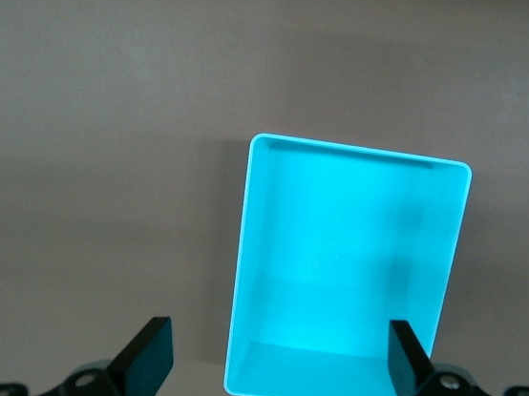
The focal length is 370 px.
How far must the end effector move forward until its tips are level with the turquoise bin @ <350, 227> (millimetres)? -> 332 millimeters
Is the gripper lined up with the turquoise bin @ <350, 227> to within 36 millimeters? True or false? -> false
